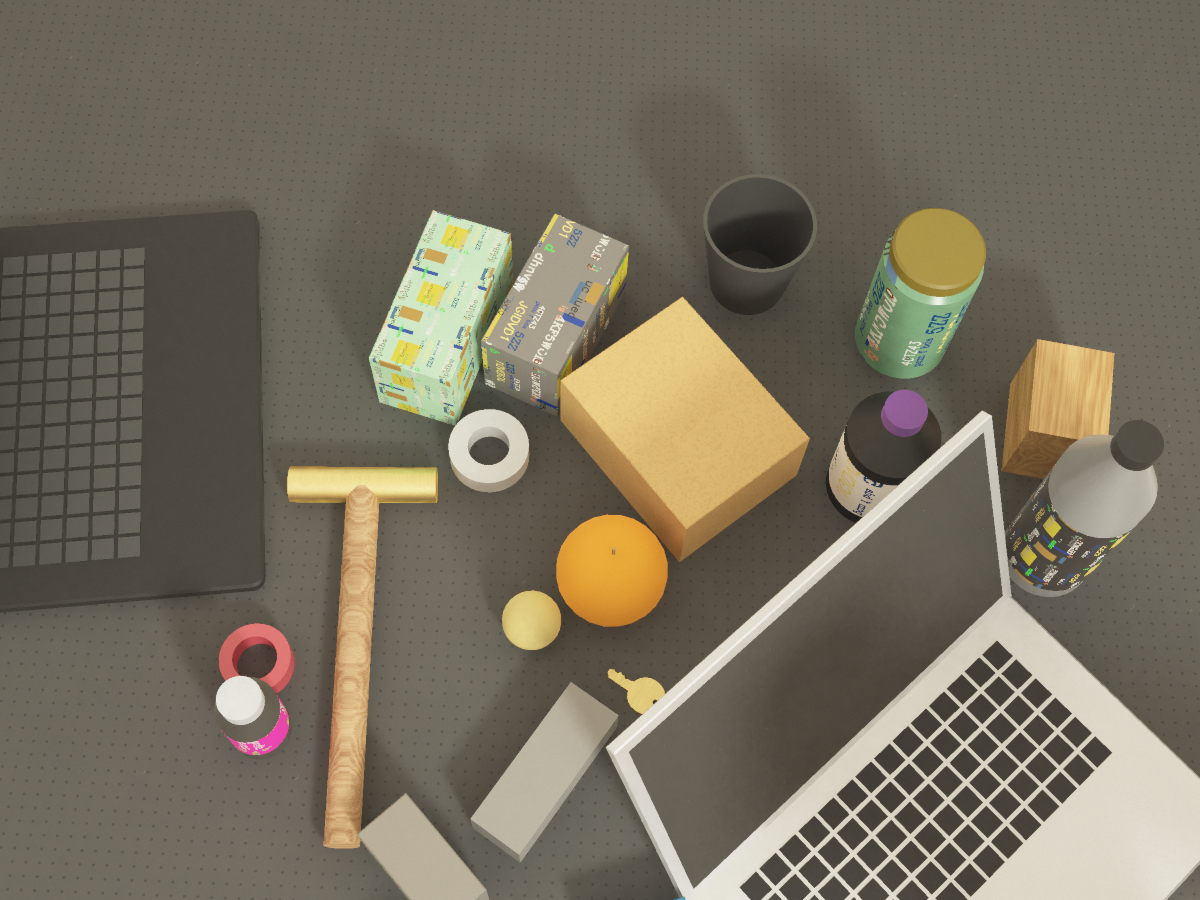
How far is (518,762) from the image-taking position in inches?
43.05

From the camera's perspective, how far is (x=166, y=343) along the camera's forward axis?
1.239m

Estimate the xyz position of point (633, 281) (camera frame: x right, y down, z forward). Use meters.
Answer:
(0.027, -0.137, 1.285)

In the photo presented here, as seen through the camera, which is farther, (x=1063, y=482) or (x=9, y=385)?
(x=9, y=385)

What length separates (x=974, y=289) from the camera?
114.4cm

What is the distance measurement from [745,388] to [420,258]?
0.264 metres

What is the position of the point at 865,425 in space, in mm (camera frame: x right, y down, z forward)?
(187, -17, 1118)

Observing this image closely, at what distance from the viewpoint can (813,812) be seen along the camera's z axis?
1.108 meters

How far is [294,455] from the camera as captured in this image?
1.218m

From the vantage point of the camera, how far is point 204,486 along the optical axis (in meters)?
1.193

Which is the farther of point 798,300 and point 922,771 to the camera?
point 798,300

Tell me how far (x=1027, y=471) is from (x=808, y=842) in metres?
0.337

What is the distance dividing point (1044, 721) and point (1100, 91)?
0.568 metres

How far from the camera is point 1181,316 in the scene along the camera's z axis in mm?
1285

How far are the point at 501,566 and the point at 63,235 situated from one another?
451mm

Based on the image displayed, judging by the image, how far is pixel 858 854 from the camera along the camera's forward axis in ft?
3.596
